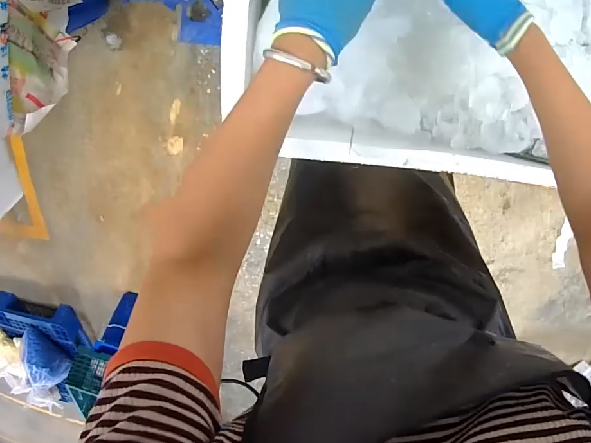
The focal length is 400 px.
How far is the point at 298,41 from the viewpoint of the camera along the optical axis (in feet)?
1.005

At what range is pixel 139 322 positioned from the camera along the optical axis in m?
0.262

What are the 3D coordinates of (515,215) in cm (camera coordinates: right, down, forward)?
(91.5, -1.9, 147.6)

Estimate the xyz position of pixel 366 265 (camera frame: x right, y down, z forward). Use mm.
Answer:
(97, 61, 537)

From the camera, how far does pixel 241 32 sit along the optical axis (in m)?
0.409

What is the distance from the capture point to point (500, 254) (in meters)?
1.605

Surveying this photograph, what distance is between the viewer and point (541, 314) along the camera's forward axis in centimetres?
190.5

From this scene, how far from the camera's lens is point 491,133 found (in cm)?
47.5

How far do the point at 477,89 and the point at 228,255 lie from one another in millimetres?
349

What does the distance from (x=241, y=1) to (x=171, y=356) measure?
0.360 m

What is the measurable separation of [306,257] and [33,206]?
5.206 feet

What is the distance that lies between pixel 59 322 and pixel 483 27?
2.306m

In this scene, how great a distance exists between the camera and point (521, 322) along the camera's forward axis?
1.984 m

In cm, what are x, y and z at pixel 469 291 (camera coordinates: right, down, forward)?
(23.7, 9.8, 50.2)

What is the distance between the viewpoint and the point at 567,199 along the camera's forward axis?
318mm

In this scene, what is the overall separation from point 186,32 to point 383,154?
0.793 metres

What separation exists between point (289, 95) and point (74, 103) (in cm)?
132.3

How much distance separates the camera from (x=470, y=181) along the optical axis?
54.51 inches
